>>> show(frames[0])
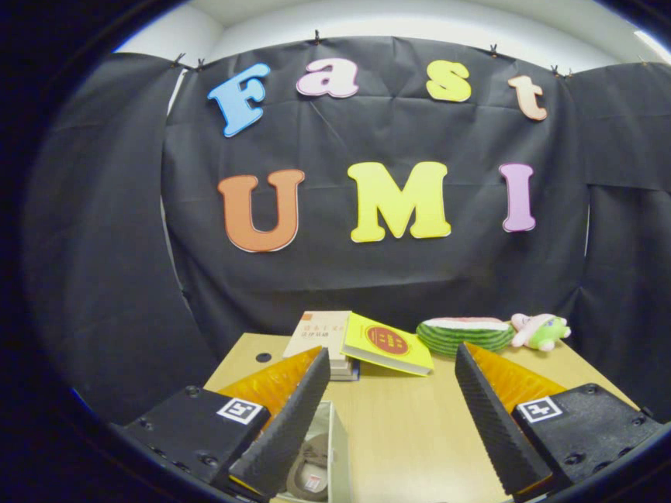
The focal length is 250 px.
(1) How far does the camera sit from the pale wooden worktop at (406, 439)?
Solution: Roughly 387 millimeters
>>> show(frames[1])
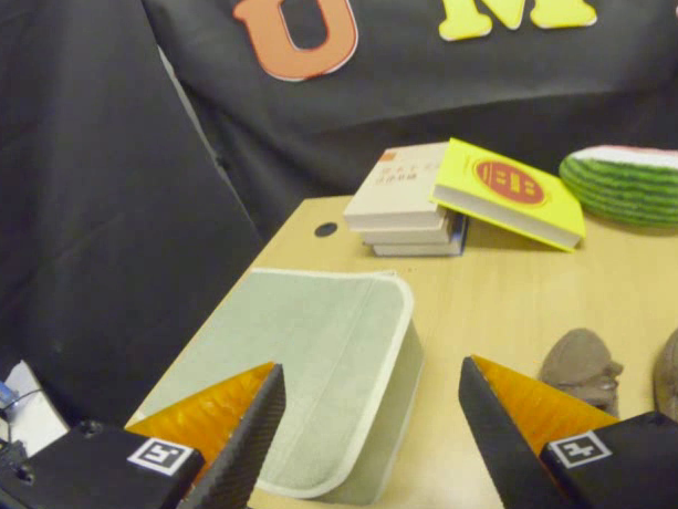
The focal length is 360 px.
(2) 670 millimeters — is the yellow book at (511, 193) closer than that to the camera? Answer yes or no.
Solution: Yes
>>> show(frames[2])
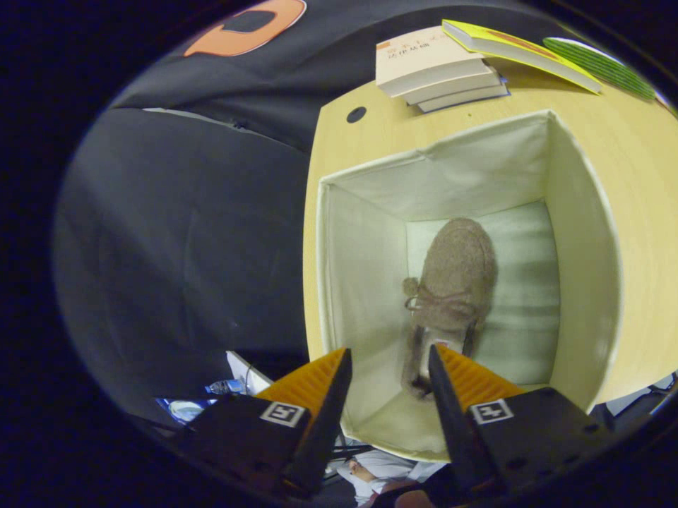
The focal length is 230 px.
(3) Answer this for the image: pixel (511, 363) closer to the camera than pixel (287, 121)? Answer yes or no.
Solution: Yes
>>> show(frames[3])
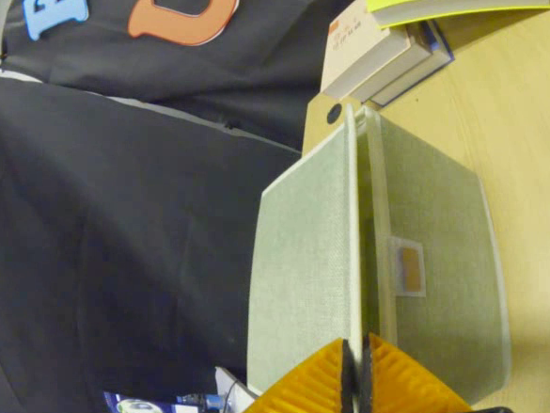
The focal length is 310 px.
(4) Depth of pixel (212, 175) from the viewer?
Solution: Roughly 1051 millimeters
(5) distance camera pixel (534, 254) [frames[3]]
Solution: Roughly 205 millimeters
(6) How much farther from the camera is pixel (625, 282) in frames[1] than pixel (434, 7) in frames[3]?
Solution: 136 millimeters
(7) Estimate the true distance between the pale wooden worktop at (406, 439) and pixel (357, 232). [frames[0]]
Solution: Roughly 735 millimeters
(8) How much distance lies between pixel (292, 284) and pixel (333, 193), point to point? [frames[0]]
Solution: Roughly 408 millimeters
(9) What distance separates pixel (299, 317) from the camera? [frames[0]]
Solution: Roughly 968 millimeters
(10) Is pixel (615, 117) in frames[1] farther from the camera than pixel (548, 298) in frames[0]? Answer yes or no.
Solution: No
